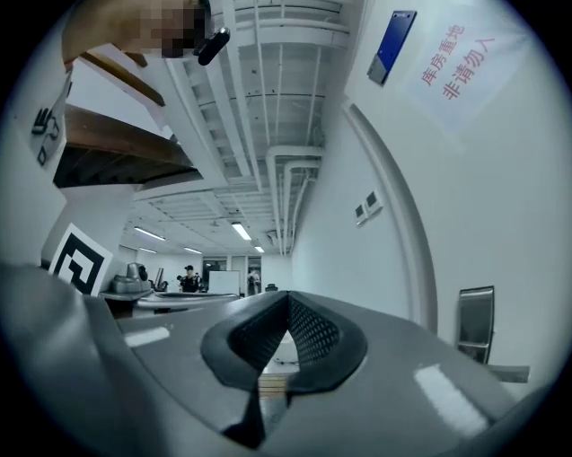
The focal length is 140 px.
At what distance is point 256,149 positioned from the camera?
1.365m

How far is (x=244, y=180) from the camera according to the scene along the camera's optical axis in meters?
1.538

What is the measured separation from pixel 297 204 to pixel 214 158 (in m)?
1.144

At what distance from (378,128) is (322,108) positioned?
974mm

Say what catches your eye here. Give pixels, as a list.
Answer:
- lock plate (475, 325)

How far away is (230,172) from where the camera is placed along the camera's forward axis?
61.17 inches

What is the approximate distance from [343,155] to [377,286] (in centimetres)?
73.4

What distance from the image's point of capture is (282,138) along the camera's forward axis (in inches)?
49.13

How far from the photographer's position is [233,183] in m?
1.588

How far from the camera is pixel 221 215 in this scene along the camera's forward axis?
92.74 inches

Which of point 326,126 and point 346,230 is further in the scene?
point 326,126

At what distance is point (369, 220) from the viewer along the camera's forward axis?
0.538 meters

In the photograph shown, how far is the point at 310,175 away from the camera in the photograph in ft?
4.427

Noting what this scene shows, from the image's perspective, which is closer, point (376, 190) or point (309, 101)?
point (376, 190)

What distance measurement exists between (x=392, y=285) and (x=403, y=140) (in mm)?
460

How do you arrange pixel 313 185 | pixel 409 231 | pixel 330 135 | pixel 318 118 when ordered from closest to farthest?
pixel 409 231 → pixel 330 135 → pixel 318 118 → pixel 313 185

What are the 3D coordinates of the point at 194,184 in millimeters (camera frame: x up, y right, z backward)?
(548, -1156, -1483)

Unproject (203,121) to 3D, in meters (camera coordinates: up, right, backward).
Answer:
(0.962, -0.756, -0.926)
